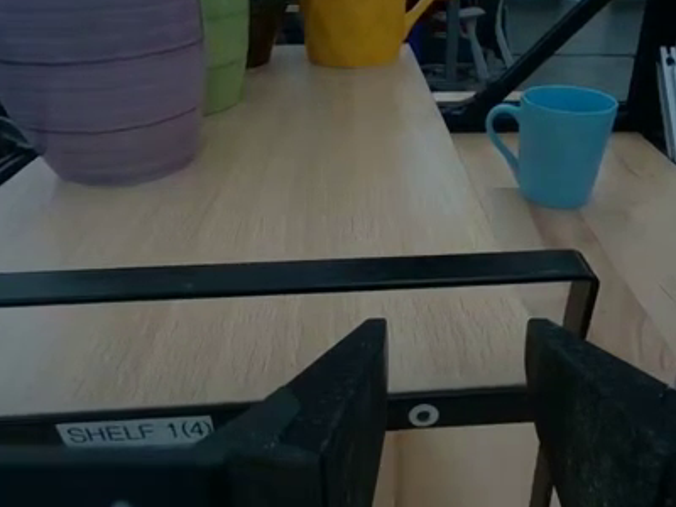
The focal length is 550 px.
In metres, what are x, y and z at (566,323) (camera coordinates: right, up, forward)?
(0.052, -0.016, 0.119)

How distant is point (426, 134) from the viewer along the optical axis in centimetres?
27.1

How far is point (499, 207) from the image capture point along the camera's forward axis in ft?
1.683

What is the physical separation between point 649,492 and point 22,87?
22.5cm

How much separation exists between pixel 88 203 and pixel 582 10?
600 mm

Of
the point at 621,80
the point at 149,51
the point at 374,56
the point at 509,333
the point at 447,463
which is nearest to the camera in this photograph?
the point at 509,333

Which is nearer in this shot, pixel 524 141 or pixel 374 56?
pixel 374 56

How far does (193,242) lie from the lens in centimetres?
18.7

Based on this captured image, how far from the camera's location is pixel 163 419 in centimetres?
13.4

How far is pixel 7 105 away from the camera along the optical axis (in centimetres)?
22.0

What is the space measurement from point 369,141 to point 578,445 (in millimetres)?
208

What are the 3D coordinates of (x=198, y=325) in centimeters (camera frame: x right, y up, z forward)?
(-3.6, -1.9, 15.1)

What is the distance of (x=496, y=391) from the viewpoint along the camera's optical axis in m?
0.127

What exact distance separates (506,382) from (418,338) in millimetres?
25

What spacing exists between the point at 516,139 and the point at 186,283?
0.604 meters

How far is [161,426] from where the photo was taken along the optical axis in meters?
0.135

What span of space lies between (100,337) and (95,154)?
0.102m

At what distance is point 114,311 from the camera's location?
158 mm

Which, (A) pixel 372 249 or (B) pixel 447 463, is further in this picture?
(B) pixel 447 463

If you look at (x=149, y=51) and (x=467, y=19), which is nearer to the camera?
(x=149, y=51)

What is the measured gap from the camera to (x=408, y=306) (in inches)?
5.94

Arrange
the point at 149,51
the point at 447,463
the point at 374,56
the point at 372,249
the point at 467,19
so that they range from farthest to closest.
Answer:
the point at 467,19
the point at 374,56
the point at 447,463
the point at 149,51
the point at 372,249

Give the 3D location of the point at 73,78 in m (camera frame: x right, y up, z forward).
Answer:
(-0.091, 0.061, 0.205)
